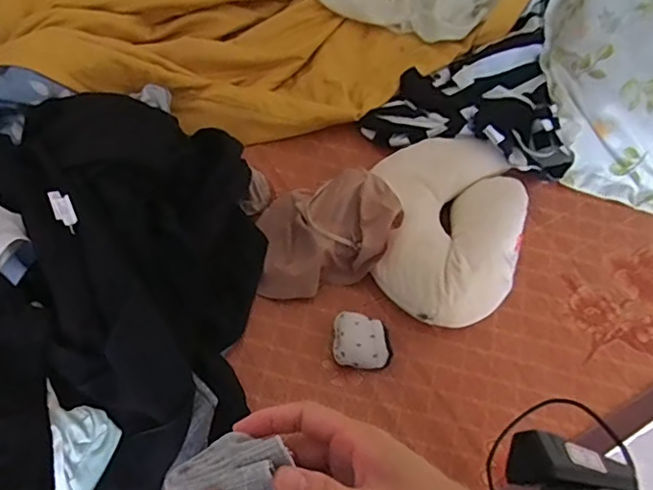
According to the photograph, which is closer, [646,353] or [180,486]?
[180,486]

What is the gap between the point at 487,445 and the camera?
0.79m

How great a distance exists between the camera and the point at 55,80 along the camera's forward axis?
84.1 centimetres

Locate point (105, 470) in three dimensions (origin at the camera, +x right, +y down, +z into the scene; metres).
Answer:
(-0.257, 0.262, 0.597)

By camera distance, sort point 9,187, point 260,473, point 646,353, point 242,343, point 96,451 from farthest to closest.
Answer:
point 646,353 → point 242,343 → point 9,187 → point 96,451 → point 260,473

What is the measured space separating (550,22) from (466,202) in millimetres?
456

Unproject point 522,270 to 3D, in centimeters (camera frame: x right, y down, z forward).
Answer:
(30.4, 4.6, 94.3)

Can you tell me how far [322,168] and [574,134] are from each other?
423 millimetres

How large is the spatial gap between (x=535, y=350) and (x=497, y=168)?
0.29 meters

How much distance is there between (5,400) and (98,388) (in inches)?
3.97

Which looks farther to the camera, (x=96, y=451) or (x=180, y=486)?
(x=96, y=451)

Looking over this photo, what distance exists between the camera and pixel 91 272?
2.151 feet

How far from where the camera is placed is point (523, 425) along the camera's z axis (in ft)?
2.70

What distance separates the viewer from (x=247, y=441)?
29.7 centimetres

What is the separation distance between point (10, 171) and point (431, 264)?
59.2cm

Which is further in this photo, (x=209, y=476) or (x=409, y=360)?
(x=409, y=360)

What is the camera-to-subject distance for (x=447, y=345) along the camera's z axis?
857mm

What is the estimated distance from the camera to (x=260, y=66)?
3.306 ft

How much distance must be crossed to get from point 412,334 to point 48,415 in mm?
517

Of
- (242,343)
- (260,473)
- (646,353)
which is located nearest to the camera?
(260,473)

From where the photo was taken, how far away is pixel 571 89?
106.0cm

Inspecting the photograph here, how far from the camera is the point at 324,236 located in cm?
82.8

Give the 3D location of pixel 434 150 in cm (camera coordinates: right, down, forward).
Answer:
(16.8, -15.0, 96.5)
